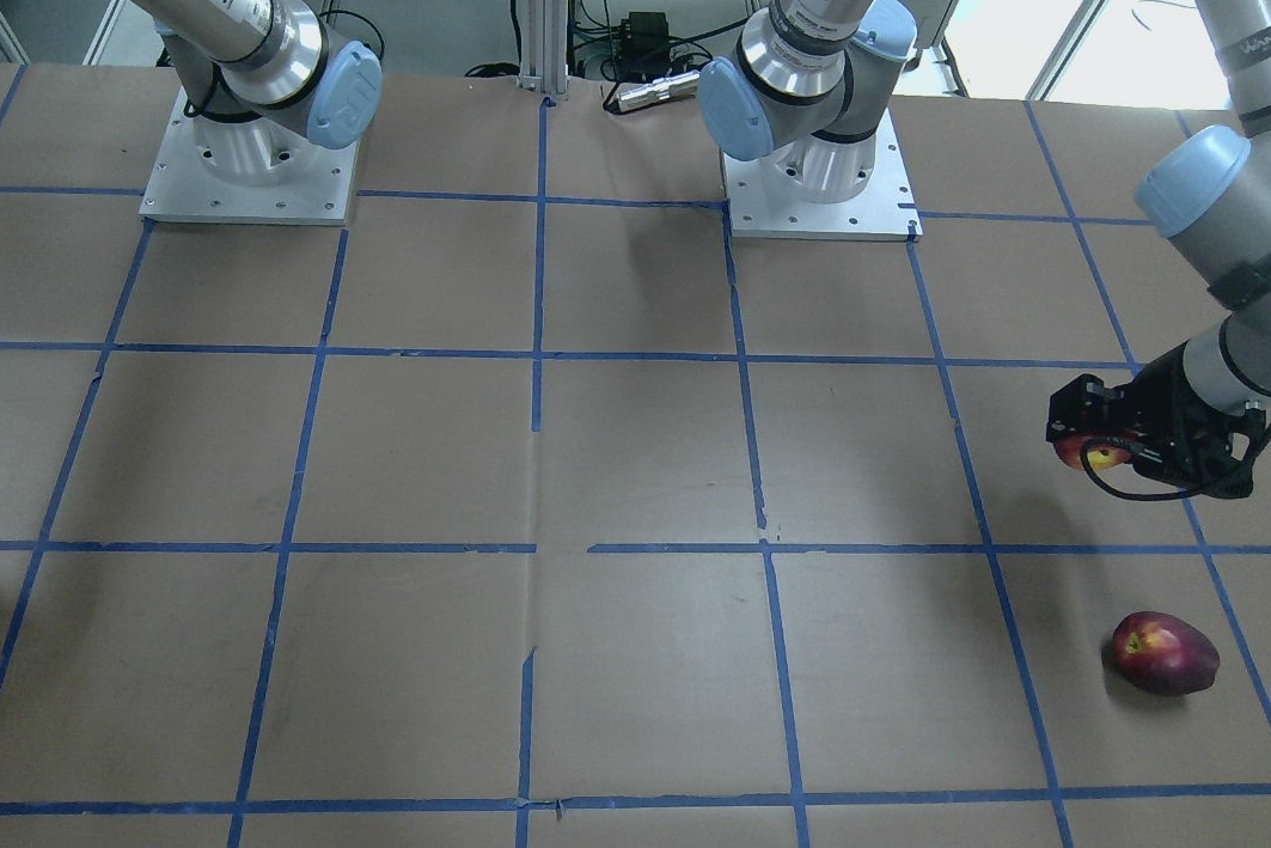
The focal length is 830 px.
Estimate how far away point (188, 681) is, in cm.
77.1
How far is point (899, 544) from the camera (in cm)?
87.0
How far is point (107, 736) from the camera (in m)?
0.744
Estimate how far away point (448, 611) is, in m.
0.814
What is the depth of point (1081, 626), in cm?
83.7
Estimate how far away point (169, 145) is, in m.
1.095
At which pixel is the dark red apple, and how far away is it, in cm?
(1165, 653), 76.1 cm
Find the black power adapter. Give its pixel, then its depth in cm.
(643, 34), 223.3 cm
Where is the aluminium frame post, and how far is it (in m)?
(543, 10), 1.086 m
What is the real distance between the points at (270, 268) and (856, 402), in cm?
71.9
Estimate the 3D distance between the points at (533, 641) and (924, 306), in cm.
63.2
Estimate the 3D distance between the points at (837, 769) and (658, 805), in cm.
16.8
